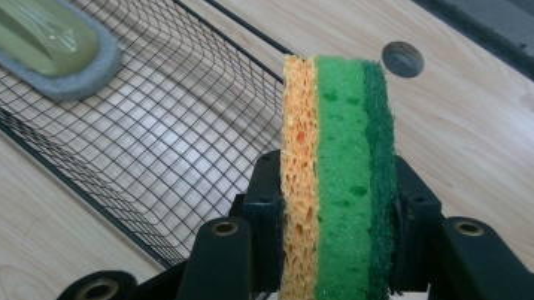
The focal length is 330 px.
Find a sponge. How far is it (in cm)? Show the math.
Location: (49, 44)
Edge pixels: (17, 75), (65, 3)
Size in pixels = √((65 - 17)² + (75 - 3)²) = 87 px
Actual size ≈ 7.5 cm
Depth = focal length · actual size / size in pixels = 330 · 7.5 / 87 = 28.4 cm
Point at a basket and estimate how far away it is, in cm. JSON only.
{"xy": [152, 147], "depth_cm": 28.4}
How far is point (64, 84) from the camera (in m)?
0.27
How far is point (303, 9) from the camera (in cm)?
36.5
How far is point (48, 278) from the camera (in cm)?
24.0
